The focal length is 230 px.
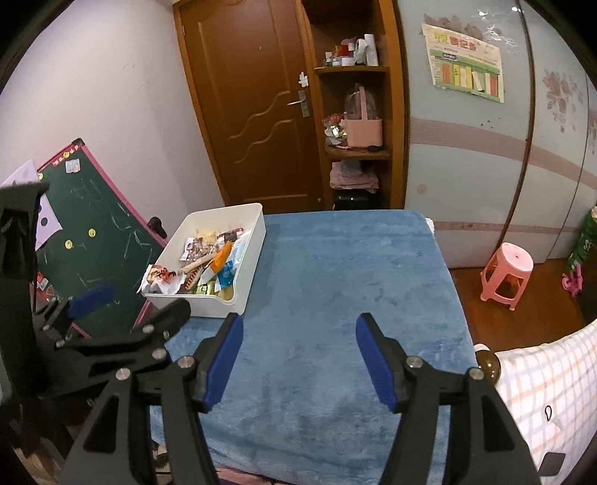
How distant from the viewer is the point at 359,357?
1.115ft

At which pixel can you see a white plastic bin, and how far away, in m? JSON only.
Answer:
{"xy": [238, 298], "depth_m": 0.408}

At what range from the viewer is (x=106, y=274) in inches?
22.09

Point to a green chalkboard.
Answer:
(100, 231)

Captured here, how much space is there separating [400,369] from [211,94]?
1780 mm

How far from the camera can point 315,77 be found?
109.2 cm

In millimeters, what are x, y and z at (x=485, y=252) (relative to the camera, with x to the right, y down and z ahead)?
(1181, -33, 1090)

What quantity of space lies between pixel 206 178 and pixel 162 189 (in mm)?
483

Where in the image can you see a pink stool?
(507, 272)

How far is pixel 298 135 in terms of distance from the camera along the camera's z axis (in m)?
1.40

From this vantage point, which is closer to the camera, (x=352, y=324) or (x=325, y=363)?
(x=325, y=363)

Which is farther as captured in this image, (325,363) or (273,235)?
(273,235)

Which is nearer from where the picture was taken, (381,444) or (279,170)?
(381,444)

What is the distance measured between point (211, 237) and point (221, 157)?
48.97 inches

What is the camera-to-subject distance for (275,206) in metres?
1.84

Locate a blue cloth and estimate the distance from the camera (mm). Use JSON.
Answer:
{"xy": [335, 280], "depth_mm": 470}

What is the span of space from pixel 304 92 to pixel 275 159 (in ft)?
1.77

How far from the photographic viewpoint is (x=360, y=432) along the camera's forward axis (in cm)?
24.7

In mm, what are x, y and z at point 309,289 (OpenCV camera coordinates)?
(20, 66, 464)

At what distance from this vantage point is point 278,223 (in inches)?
25.96

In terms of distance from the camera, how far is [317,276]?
48.8cm
